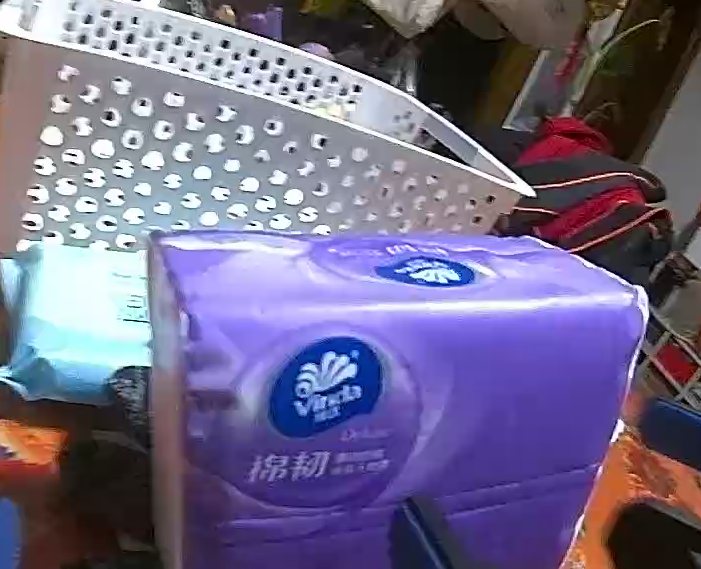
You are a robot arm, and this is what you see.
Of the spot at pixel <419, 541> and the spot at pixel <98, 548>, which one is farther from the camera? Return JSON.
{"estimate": "spot at pixel <98, 548>"}
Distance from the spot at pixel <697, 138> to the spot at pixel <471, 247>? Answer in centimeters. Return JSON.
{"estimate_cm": 387.1}
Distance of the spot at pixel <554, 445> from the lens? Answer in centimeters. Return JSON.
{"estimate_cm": 13.8}
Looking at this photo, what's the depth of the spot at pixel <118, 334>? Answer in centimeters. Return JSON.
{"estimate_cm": 23.8}
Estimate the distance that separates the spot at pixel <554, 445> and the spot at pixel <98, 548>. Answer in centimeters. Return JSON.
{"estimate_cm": 15.5}
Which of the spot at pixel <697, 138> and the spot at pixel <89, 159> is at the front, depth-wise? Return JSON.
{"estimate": "spot at pixel <89, 159>"}
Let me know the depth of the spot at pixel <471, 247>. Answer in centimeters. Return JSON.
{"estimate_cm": 15.9}
